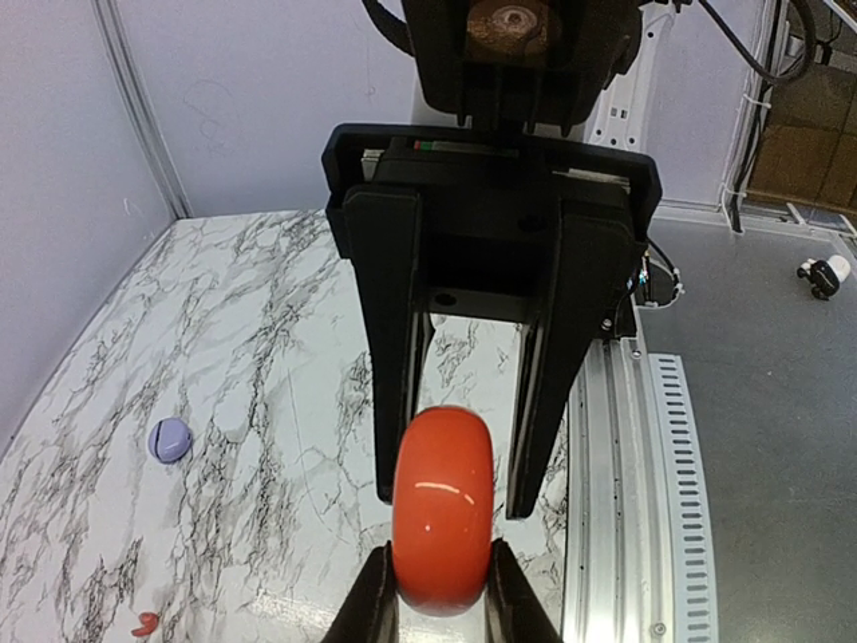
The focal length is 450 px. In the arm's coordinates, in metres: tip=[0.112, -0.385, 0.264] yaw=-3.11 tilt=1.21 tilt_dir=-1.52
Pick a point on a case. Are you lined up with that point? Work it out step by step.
Case: pixel (442, 507)
Going straight down, the gripper lands at: (441, 565)
Offset right in the picture: about 0.002 m
Offset up in the picture: about 0.005 m
Picture right, in the arm's axes = (cos(yaw), sin(yaw)) = (cos(-3.11), sin(-3.11)) = (-1.000, -0.032)
Picture up, in the arm's axes = (-sin(yaw), cos(yaw)) = (0.032, -1.000)
Move = offset right * picture right + offset up * picture up = 0.002 * (-1.000, -0.032) + 0.005 * (0.032, -1.000) = (-0.002, -0.005) m
Target = tip + move = (0.112, -0.385) + (-0.002, -0.005) = (0.110, -0.390) m
Length of the move = sqrt((-0.002)^2 + (-0.005)^2) = 0.005 m
Lined up (within 0.02 m)? 0.005 < 0.02, so yes
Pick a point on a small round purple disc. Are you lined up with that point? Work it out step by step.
Small round purple disc: pixel (169, 438)
Going straight down, the gripper lands at: (441, 565)
Offset right in the picture: about -0.296 m
Offset up in the picture: about 0.177 m
Picture right, in the arm's axes = (cos(yaw), sin(yaw)) = (cos(-3.11), sin(-3.11)) = (-1.000, -0.032)
Picture up, in the arm's axes = (-sin(yaw), cos(yaw)) = (0.032, -1.000)
Move = offset right * picture right + offset up * picture up = -0.296 * (-1.000, -0.032) + 0.177 * (0.032, -1.000) = (0.302, -0.168) m
Target = tip + move = (0.112, -0.385) + (0.302, -0.168) = (0.414, -0.553) m
Length of the move = sqrt(0.302^2 + (-0.168)^2) = 0.346 m
Lined up (within 0.02 m)? 0.346 >= 0.02, so no
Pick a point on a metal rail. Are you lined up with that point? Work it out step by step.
Metal rail: pixel (630, 536)
Going straight down, the gripper lands at: (441, 565)
Offset right in the picture: about 0.135 m
Offset up in the picture: about 0.078 m
Picture right, in the arm's axes = (cos(yaw), sin(yaw)) = (cos(-3.11), sin(-3.11)) = (-1.000, -0.032)
Picture up, in the arm's axes = (-sin(yaw), cos(yaw)) = (0.032, -1.000)
Move = offset right * picture right + offset up * picture up = 0.135 * (-1.000, -0.032) + 0.078 * (0.032, -1.000) = (-0.133, -0.082) m
Target = tip + move = (0.112, -0.385) + (-0.133, -0.082) = (-0.021, -0.467) m
Length of the move = sqrt((-0.133)^2 + (-0.082)^2) = 0.156 m
Lined up (within 0.02 m)? 0.156 >= 0.02, so no
